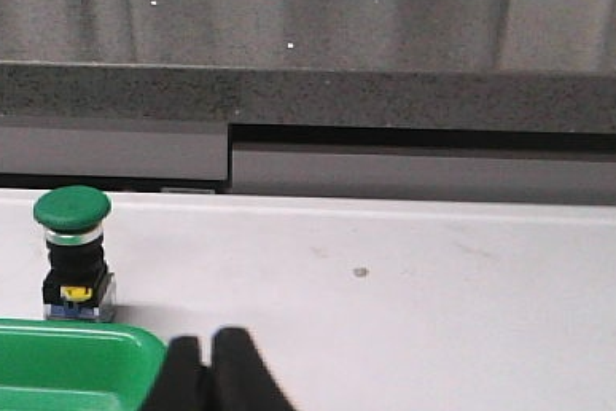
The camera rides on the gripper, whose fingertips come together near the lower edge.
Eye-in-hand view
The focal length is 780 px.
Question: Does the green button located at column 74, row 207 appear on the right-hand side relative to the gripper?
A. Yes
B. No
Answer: B. No

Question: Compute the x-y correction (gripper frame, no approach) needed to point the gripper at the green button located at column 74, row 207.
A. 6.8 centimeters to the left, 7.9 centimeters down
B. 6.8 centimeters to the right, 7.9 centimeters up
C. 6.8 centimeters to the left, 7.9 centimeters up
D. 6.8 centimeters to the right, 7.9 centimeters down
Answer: A. 6.8 centimeters to the left, 7.9 centimeters down

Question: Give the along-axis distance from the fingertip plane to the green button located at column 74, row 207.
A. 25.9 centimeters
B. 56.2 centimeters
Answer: A. 25.9 centimeters

